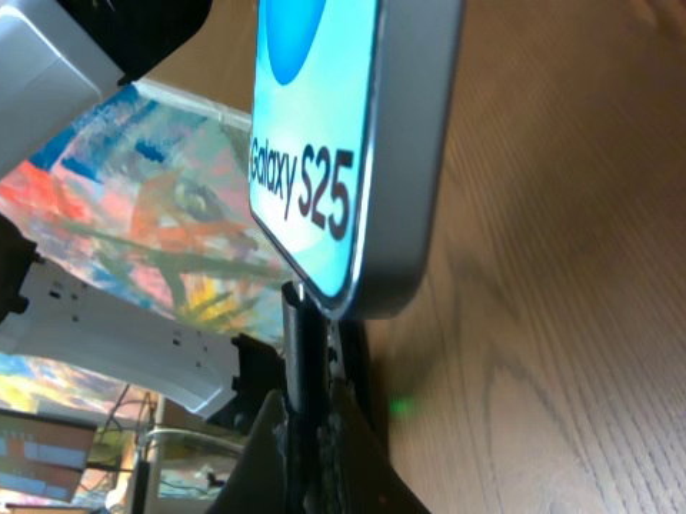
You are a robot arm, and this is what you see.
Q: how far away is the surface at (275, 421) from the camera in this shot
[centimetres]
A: 7.8 centimetres.
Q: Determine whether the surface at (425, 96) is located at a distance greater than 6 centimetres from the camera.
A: Nope.
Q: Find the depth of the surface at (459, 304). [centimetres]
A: 42.6 centimetres.
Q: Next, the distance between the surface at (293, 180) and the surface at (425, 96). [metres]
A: 0.027 metres.
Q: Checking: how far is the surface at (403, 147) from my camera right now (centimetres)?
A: 4.1 centimetres.
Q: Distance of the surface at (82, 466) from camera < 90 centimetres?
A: Nope.
